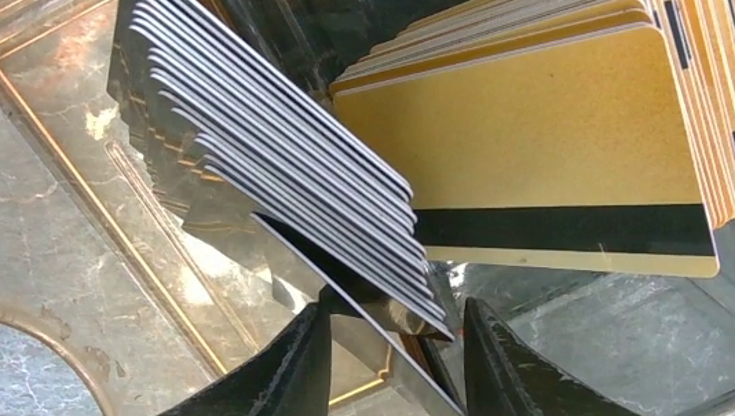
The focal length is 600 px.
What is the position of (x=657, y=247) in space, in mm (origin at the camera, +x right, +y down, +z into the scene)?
(59, 8, 117)

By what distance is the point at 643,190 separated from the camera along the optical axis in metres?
0.113

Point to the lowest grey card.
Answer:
[390,350]

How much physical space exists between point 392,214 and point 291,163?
2.5 centimetres

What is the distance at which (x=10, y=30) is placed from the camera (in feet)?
0.519

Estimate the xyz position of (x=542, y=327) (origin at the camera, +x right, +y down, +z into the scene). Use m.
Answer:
(0.061, 0.041, 0.201)

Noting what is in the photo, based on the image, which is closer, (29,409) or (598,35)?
(598,35)

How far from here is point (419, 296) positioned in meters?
0.130

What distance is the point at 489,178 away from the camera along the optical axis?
0.438ft

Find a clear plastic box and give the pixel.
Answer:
[693,334]

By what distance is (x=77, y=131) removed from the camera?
0.552ft

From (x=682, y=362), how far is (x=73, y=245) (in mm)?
210

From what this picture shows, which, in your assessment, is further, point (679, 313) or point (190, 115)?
point (679, 313)

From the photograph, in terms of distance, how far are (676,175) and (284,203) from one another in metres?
0.074

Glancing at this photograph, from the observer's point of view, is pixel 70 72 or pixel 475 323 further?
pixel 70 72

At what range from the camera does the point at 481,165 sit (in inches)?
5.23

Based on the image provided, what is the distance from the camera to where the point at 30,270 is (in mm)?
182

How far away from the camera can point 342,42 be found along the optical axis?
16.4 cm

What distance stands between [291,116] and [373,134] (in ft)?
0.128
